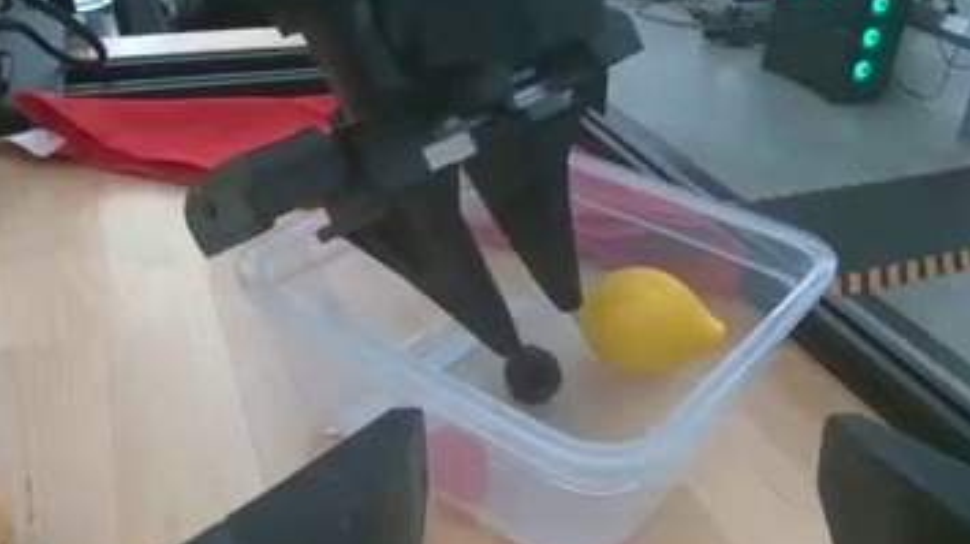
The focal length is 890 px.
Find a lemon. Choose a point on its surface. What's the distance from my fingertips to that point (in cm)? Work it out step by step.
Where the fingertips would meet: at (618, 469), depth ≈ 10.9 cm
Lemon: at (648, 326), depth ≈ 35.5 cm
Forward = object depth - fingertip depth = 35.5 - 10.9 = 24.6 cm
Right of the fingertips ≈ 3.6 cm
Down from the fingertips ≈ -1.5 cm
Distance = √(forward² + right² + down²) = √(24.6² + 3.6² + (-1.5)²) = 24.9 cm
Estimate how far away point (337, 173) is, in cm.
26.6
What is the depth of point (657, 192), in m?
0.378
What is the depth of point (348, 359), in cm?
27.6
